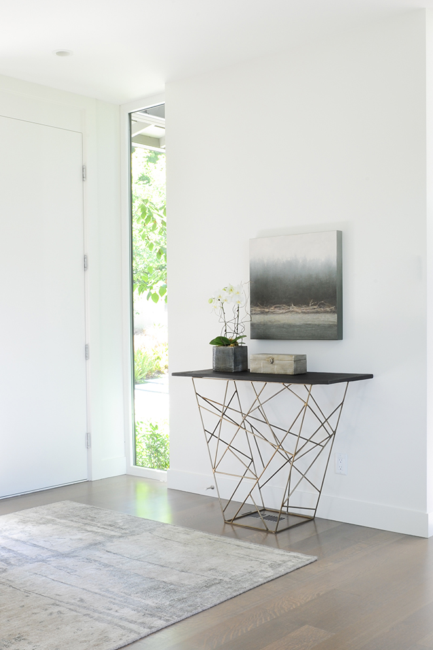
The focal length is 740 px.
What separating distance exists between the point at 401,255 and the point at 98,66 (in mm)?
2190

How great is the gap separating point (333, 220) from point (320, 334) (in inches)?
25.1

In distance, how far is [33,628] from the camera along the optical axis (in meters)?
2.62

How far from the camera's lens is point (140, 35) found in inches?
160

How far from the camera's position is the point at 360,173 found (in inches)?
159

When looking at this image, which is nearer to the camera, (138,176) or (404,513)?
(404,513)

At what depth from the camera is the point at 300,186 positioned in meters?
4.29

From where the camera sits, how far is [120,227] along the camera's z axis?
5.43 m

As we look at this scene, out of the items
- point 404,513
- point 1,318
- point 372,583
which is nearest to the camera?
point 372,583

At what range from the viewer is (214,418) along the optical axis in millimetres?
4706

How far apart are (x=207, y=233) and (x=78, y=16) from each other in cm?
153

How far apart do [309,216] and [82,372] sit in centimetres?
198

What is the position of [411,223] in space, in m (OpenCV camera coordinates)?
(1.00, -0.52, 3.85)

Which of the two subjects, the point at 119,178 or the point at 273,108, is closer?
the point at 273,108

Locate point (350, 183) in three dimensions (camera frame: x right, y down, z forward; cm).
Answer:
(73, -77, 408)

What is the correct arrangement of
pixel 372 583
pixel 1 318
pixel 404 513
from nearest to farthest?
pixel 372 583 < pixel 404 513 < pixel 1 318

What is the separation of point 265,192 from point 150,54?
105 cm

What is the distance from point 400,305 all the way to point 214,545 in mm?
1557

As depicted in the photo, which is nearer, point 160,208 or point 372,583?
point 372,583

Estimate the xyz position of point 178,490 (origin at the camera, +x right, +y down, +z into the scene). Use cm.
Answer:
(-25, 110, 487)

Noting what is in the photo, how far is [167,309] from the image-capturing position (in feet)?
16.4

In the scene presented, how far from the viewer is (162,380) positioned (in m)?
5.23

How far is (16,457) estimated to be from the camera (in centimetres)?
473
